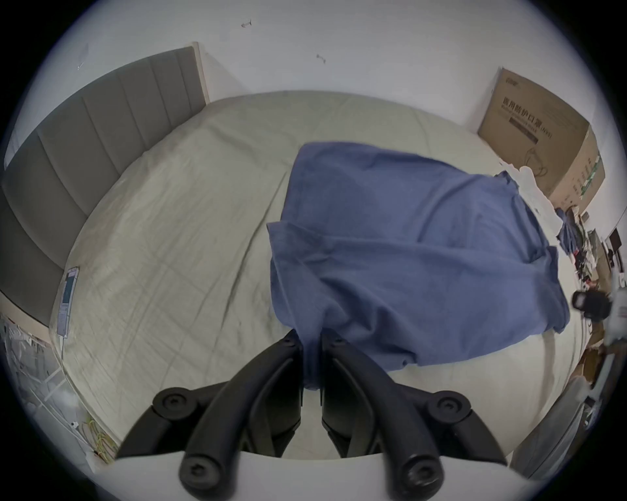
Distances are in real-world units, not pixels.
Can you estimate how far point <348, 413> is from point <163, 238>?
28.0cm
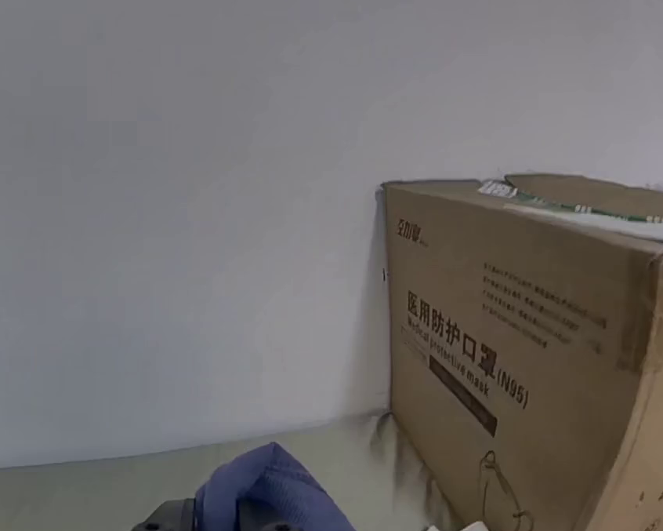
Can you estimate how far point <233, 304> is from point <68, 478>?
51.8cm
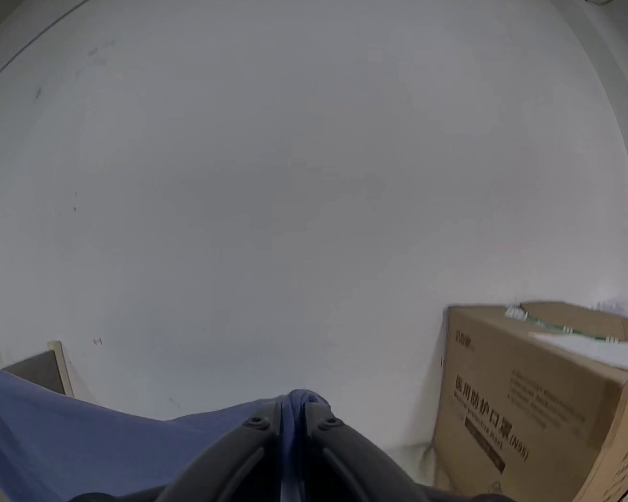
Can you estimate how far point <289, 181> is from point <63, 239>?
96.3cm
